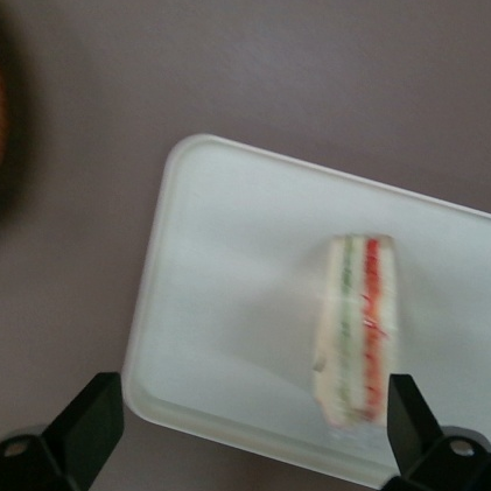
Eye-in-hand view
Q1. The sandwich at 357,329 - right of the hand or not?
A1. Yes.

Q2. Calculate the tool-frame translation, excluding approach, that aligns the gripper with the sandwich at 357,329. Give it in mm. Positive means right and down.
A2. [63, 50]

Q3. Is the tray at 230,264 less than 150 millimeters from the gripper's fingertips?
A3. No.

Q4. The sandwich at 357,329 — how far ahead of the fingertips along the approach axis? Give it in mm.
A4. 176

